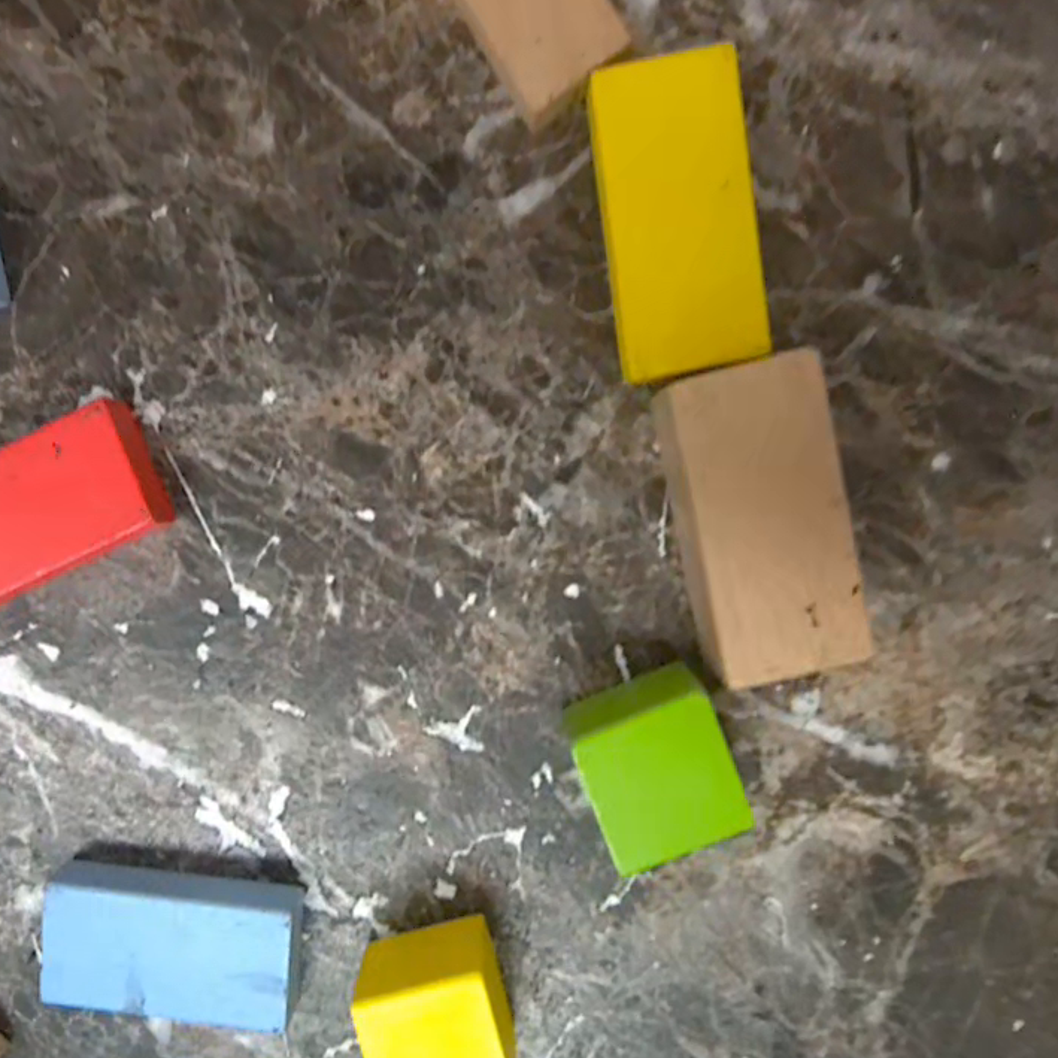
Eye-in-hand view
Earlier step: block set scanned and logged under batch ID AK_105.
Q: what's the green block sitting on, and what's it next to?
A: The green block is on the dark marbled surface, next to the lower end of a plain wooden block.
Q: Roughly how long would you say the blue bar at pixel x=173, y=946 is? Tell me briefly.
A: I make the blue bar at pixel x=173, y=946 about 2.4 inches.
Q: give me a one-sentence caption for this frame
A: Painted and plain wooden blocks are scattered on a dark marbled surface with white veins.
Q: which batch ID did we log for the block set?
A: The block set was logged under batch ID AK_105.
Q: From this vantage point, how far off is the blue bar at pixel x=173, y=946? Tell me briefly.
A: Roughly 9.3 inches.
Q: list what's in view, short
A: red, yellow, green, blue and plain wooden blocks, marbled surface
